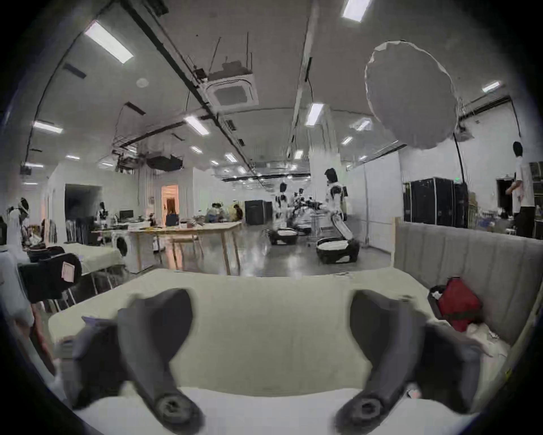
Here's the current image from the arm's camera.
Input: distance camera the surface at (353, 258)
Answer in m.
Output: Close to 2.30 metres.
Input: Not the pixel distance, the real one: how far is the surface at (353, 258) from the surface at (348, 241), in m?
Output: Around 0.30 metres, point to point.
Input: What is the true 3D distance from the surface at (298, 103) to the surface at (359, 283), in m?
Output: They're about 5.12 metres apart.
